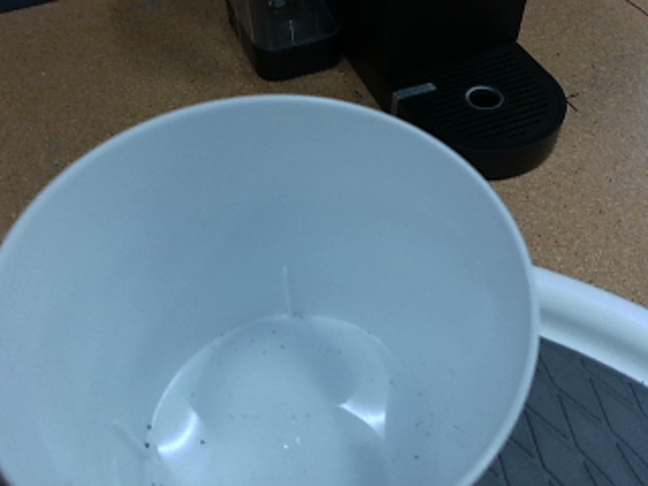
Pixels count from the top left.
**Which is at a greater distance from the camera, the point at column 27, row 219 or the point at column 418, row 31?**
The point at column 418, row 31.

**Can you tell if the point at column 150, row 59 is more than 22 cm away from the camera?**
Yes.

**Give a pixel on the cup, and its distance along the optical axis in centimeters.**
column 264, row 304, 14.6 cm

